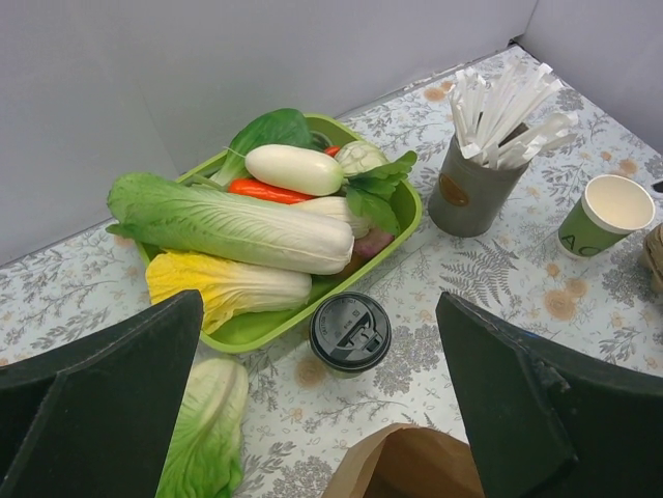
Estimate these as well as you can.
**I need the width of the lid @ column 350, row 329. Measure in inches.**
Around 3.4 inches

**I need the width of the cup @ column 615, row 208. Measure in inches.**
Around 3.3 inches

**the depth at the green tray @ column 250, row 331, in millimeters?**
Around 539 millimeters

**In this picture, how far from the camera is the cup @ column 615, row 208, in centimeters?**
Around 52.8 centimeters

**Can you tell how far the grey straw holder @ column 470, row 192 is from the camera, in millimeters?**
Around 541 millimeters

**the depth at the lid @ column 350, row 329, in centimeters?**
Around 43.7 centimeters

